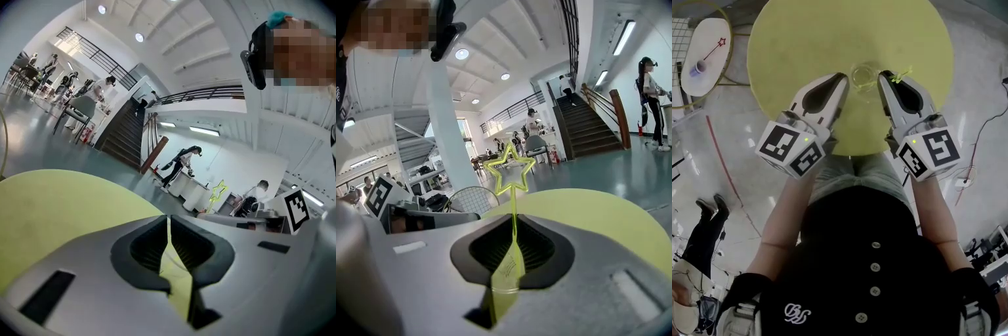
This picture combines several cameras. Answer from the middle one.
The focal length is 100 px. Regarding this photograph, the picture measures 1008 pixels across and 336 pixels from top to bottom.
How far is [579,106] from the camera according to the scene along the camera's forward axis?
2.825m

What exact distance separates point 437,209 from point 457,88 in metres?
7.188

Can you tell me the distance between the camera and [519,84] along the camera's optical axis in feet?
17.367

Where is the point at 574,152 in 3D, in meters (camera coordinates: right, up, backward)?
(1.593, 0.353, -1.911)

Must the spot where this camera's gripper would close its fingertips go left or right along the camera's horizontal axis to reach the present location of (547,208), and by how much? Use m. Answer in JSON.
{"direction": "right", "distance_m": 0.151}

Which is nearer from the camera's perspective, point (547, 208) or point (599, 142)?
point (547, 208)

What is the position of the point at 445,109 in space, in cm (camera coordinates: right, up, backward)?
(-67.3, 64.8, -95.6)

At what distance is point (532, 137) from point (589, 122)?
202.2 cm

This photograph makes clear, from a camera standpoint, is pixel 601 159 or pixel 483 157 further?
pixel 483 157

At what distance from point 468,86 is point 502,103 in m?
2.557

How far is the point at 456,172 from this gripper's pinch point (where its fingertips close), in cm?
102.1

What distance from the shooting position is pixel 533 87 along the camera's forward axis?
523.5 cm

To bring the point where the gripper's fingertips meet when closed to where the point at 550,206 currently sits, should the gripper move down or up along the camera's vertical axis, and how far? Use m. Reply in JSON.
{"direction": "down", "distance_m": 0.093}

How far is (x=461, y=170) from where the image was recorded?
1.036m

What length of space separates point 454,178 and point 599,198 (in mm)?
1117

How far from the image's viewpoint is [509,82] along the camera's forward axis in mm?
5488

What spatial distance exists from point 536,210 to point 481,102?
28.810 ft

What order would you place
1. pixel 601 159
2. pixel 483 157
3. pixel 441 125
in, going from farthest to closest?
1. pixel 483 157
2. pixel 601 159
3. pixel 441 125

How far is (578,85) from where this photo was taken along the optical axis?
106.03 inches

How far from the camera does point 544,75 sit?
460.5cm

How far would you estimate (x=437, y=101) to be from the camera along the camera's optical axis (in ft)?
2.915

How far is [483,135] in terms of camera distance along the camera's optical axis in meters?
7.500

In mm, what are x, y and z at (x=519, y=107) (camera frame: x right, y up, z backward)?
(908, 3832, -5701)

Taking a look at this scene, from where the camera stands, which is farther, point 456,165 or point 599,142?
point 599,142

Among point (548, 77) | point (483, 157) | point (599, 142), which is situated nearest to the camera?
point (599, 142)

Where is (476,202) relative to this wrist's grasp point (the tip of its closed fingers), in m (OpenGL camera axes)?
(-0.320, -0.337, -0.988)

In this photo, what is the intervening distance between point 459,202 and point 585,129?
3.115 m
